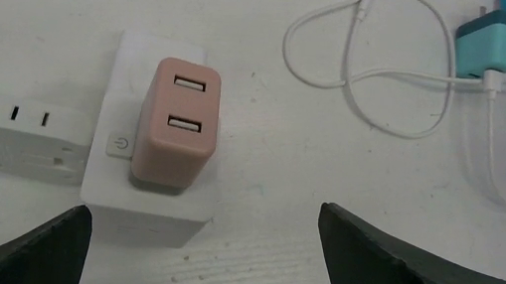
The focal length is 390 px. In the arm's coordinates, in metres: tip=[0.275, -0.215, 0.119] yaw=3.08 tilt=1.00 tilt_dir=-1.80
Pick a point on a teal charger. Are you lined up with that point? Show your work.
Teal charger: at (486, 41)
Spot straight below the gripper: (192, 210)
Gap right in the image ≈ 0.236 m
Gap up in the image ≈ 0.126 m
Image right, in the arm's axes = (cos(yaw), sin(yaw)) = (cos(3.08), sin(3.08)) = (-0.998, 0.062)
Image up, in the arm's axes = (-sin(yaw), cos(yaw)) = (-0.062, -0.998)
Move = gap right × image right + gap up × image up = 0.236 × (-0.998, 0.062) + 0.126 × (-0.062, -0.998) = (-0.243, -0.111) m
Goal = tip + move = (0.275, -0.215) + (-0.243, -0.111) = (0.032, -0.326) m
Length of the move = √((-0.243)² + (-0.111)²) = 0.267 m
Lined up (within 0.02 m)? 0.267 ≥ 0.02, so no
